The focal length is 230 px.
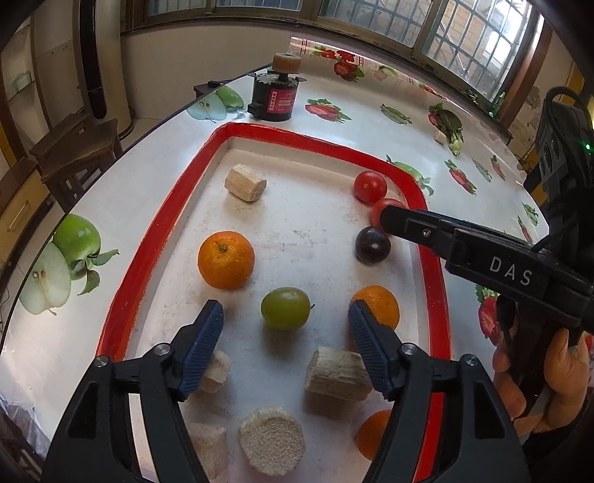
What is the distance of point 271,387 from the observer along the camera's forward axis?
113 millimetres

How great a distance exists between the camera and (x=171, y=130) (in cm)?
19.6

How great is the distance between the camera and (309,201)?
19.3cm

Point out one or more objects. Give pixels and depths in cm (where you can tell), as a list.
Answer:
- green grape [285,308]: 11.9 cm
- orange [225,259]: 12.2 cm
- plum [372,245]: 15.5 cm
- wooden stool [78,149]

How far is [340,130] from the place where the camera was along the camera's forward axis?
28.5 cm

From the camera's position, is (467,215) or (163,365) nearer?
(163,365)

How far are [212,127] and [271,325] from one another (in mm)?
223

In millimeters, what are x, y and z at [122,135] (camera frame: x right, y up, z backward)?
(-1288, 859, -1323)

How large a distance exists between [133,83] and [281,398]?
2.130m

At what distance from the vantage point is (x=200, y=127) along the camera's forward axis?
219mm

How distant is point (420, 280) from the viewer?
167 millimetres

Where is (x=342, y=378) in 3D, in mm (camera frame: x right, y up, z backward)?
(29, -68, -99)

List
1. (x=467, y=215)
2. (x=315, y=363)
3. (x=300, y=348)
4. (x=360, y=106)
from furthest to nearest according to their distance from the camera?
1. (x=360, y=106)
2. (x=467, y=215)
3. (x=300, y=348)
4. (x=315, y=363)

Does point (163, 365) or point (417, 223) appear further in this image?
point (417, 223)

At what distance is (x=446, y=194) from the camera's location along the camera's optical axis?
25.9 cm

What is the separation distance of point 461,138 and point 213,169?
1.914ft

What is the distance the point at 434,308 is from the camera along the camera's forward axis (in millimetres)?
140

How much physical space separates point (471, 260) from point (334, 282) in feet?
0.314
